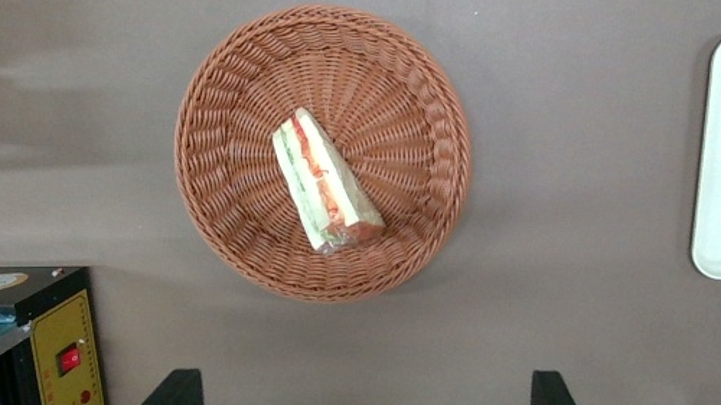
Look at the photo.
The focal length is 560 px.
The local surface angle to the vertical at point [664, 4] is 90 degrees.
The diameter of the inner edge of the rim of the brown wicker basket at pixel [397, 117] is 27.4 cm.
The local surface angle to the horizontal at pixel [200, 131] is 59 degrees.
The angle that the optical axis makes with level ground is 76 degrees.
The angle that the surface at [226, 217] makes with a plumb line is 30 degrees.
